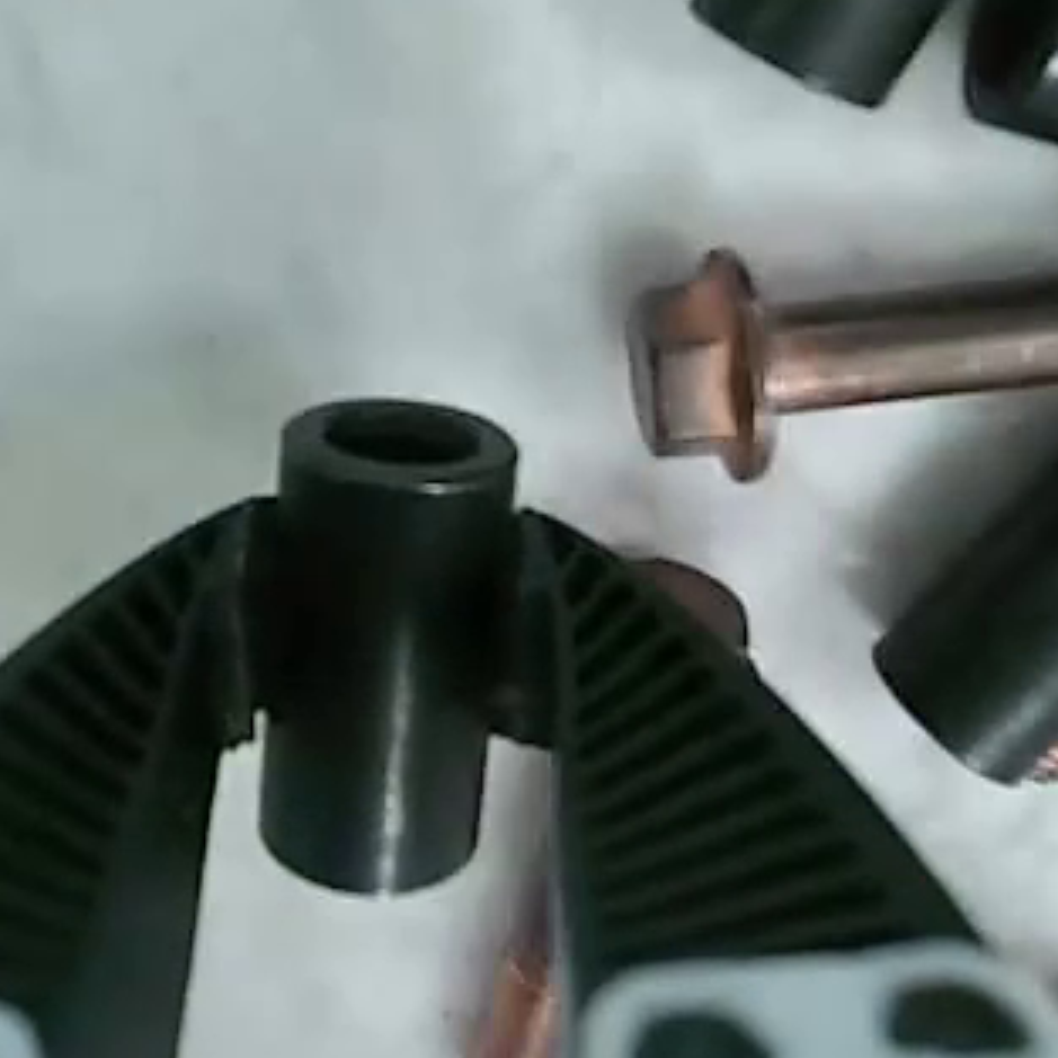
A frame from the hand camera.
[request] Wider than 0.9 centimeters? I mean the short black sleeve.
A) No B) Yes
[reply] B) Yes
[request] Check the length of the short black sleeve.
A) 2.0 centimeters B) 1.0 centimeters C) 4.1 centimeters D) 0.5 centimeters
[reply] C) 4.1 centimeters
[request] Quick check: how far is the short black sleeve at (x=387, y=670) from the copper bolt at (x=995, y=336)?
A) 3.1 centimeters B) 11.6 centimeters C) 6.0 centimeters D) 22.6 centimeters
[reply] C) 6.0 centimeters
